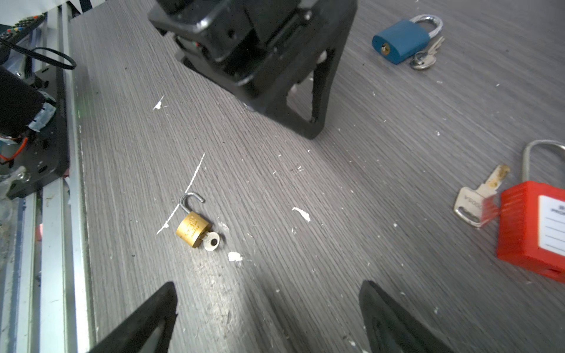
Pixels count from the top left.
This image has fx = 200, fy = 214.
Should a helper move the loose key @ (478, 199) left or right, as seen here, to put it in line with the gripper?
[a] right [b] left
[b] left

Given the location of the loose key @ (478, 199), what camera-frame translation (left/right, up/down, forward/back) would bring the silver key @ (212, 241) to it?
[a] 0.191 m to the right, then 0.033 m up, then 0.019 m back [b] 0.191 m to the right, then 0.033 m down, then 0.019 m back [c] 0.191 m to the left, then 0.033 m up, then 0.019 m back [d] 0.191 m to the left, then 0.033 m down, then 0.019 m back
[a] 0.191 m to the right, then 0.033 m up, then 0.019 m back

